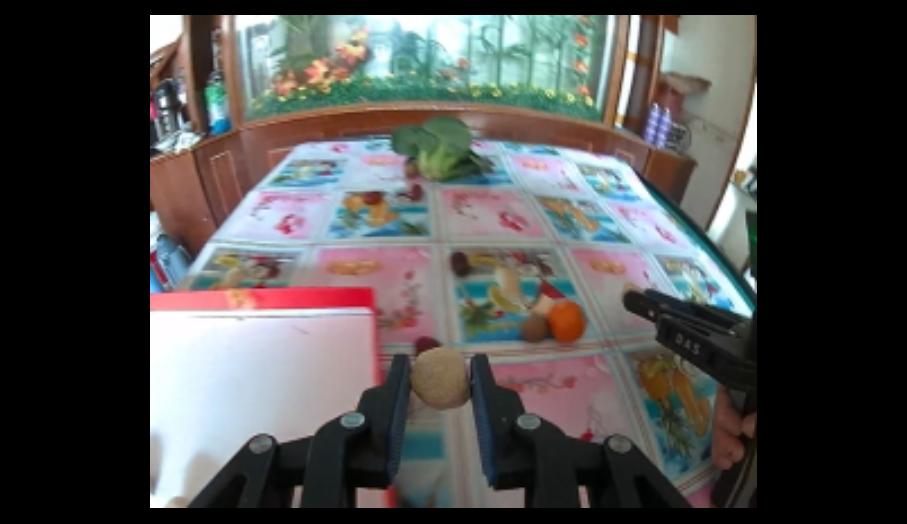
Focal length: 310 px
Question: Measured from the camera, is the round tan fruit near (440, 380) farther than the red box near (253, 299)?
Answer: no

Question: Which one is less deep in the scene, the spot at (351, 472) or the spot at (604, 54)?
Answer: the spot at (351, 472)

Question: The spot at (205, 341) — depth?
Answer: around 19.0 cm

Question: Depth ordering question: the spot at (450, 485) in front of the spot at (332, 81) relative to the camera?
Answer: yes

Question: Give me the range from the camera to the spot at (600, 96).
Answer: around 124.9 cm

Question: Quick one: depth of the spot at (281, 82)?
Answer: around 102.5 cm

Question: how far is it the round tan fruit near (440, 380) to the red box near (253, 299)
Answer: around 19.6 cm

